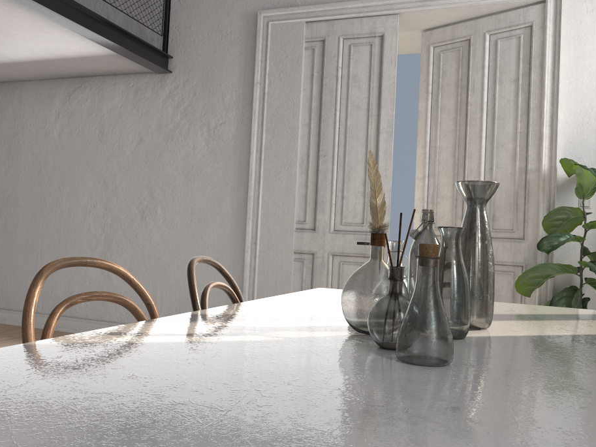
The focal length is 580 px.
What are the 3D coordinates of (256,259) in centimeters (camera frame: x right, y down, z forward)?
(-35, 30, 487)

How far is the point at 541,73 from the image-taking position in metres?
4.18

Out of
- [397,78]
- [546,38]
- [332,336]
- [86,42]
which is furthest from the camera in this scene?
[397,78]

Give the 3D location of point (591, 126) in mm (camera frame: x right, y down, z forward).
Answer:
(2049, -679, 4042)

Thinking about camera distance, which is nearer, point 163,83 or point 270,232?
point 270,232

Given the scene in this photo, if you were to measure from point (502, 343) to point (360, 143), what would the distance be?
349 centimetres

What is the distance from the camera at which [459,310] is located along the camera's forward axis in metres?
1.30

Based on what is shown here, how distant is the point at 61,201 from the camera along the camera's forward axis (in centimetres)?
564

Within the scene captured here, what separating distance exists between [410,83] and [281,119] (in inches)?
1594

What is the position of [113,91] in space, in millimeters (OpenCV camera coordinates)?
(-1756, -1254, 5482)

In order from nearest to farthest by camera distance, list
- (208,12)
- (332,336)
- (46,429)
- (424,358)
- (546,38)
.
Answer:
(46,429) < (424,358) < (332,336) < (546,38) < (208,12)

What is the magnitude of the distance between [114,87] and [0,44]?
3.43 ft

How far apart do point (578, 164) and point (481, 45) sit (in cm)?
131

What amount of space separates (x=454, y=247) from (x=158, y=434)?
2.96 ft

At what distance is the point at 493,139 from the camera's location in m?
4.43

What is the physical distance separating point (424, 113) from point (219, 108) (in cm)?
177

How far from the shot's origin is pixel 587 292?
4.01m

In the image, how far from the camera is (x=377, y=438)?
62cm

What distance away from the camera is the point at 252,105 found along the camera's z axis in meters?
4.90

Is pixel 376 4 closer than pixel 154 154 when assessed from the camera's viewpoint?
Yes

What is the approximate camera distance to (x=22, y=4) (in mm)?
3791

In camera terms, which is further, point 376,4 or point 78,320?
point 78,320

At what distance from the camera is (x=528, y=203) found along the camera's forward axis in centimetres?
420
